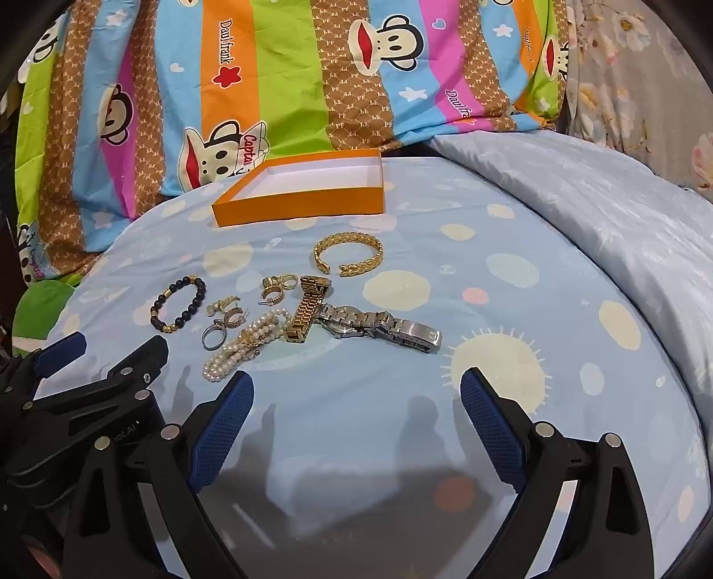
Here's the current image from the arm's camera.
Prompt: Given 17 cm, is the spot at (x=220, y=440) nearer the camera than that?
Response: Yes

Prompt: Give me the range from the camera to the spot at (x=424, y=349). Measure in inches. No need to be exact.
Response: 6 in

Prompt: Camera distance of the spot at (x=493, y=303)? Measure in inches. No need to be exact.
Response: 7 in

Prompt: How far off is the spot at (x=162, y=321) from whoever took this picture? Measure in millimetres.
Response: 189 mm

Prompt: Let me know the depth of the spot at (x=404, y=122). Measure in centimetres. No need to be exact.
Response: 50 cm

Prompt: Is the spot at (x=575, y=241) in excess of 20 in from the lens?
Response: No

